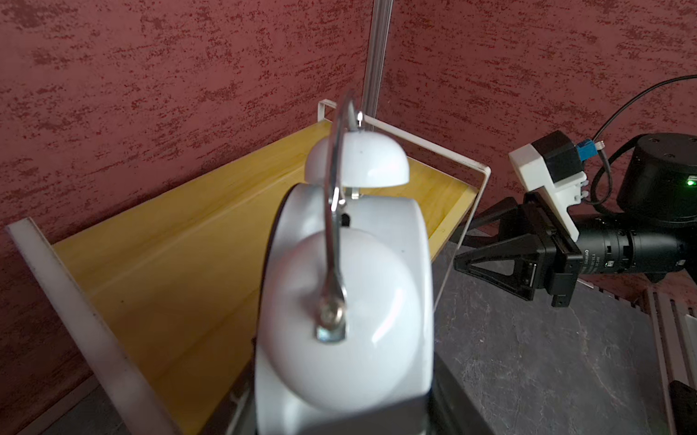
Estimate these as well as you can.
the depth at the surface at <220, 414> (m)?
0.074 metres
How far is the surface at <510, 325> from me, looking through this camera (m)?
0.604 metres
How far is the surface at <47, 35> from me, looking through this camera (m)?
0.270 metres
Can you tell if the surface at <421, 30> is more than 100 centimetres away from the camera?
No
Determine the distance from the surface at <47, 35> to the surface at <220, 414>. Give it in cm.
37.3 centimetres
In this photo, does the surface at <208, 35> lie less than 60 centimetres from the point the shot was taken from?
Yes
